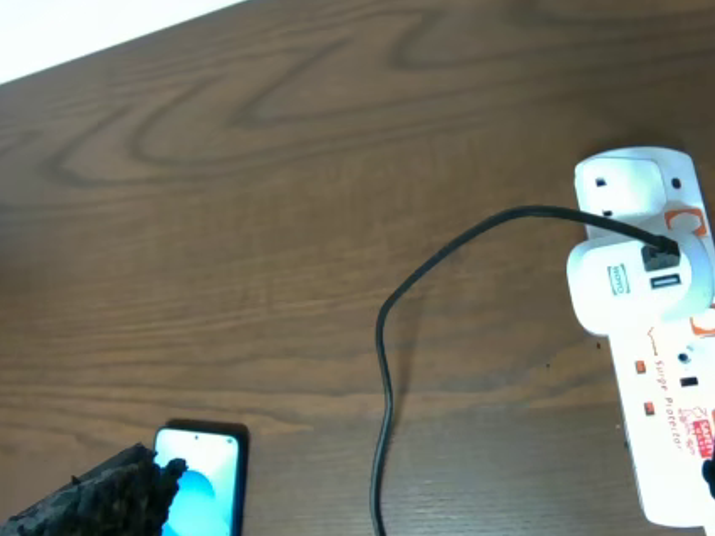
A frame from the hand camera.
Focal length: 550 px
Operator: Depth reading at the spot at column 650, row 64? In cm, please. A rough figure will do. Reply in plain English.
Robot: The spot at column 650, row 64 sits about 33 cm away.
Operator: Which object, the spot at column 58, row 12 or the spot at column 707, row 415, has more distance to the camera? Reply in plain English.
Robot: The spot at column 58, row 12 sits farther back.
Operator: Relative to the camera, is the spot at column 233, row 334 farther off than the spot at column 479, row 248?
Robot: Yes
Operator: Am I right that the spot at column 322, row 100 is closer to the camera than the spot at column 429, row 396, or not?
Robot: No
